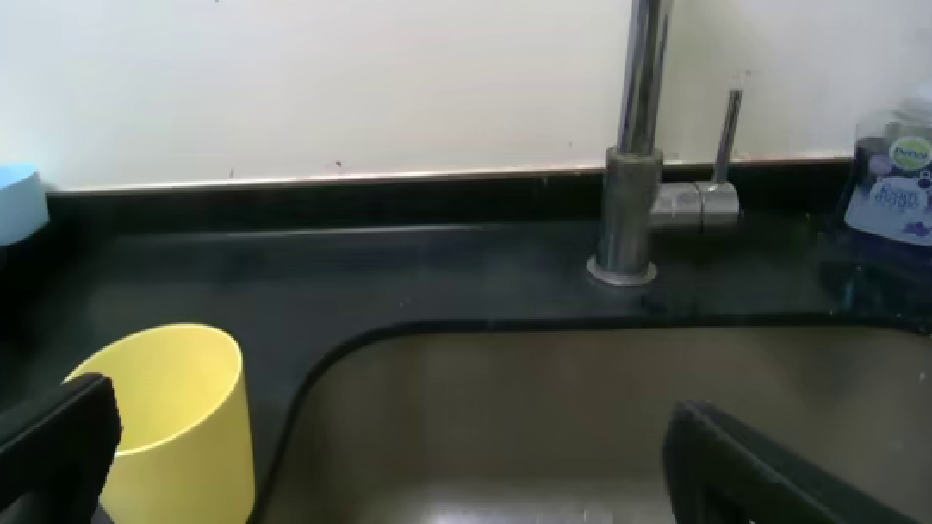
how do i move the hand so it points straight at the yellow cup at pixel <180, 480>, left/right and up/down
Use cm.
The offset is 7.9 centimetres to the left and 10.7 centimetres down.
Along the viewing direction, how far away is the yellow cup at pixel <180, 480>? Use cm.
Approximately 20.8 centimetres.
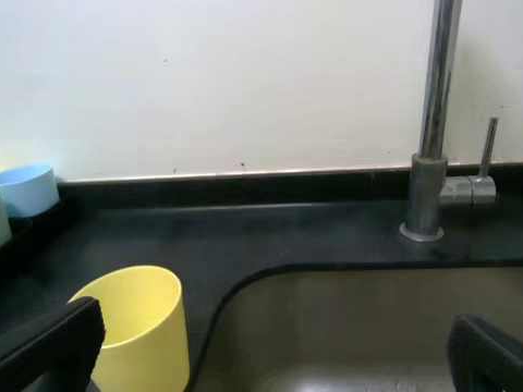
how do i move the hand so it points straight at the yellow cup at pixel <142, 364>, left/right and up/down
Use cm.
The offset is 7.9 centimetres to the left and 10.7 centimetres down.
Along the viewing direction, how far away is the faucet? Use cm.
Approximately 39.6 centimetres.
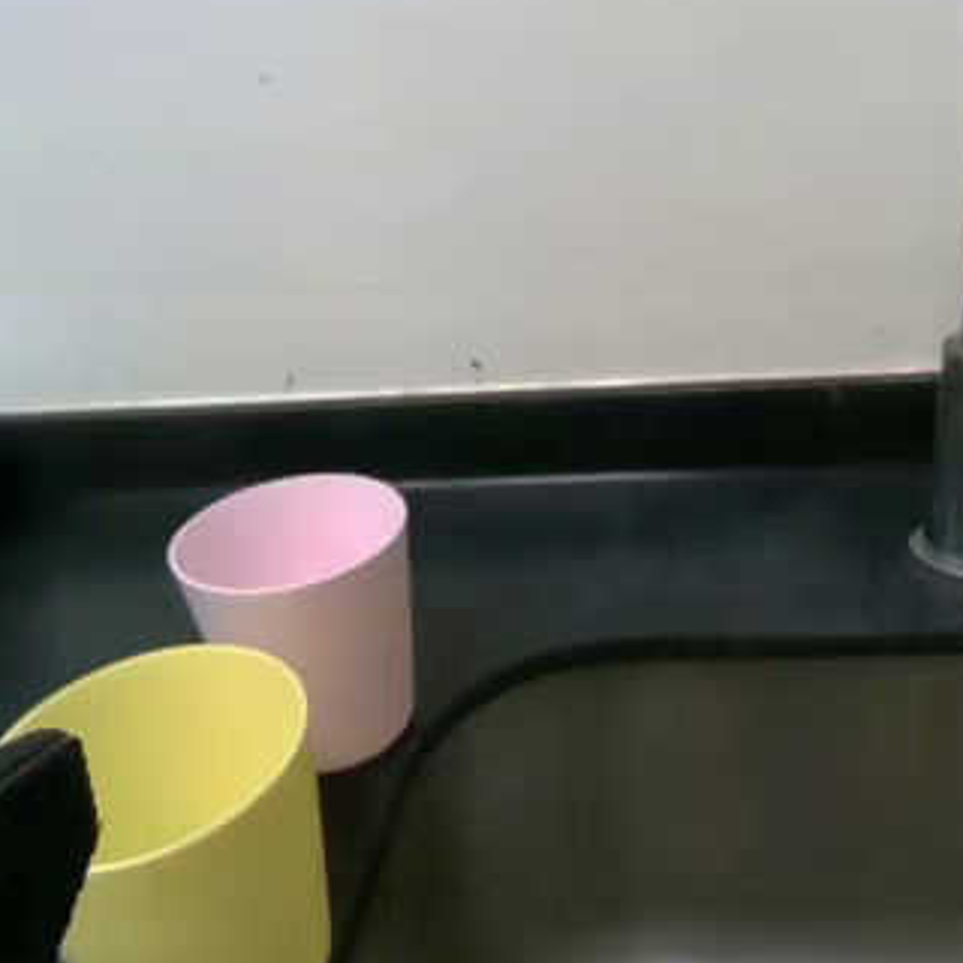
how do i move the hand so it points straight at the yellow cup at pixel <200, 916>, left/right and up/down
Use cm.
The offset is 7.9 centimetres to the left and 10.7 centimetres down.
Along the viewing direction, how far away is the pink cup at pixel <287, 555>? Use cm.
Approximately 34.9 centimetres.
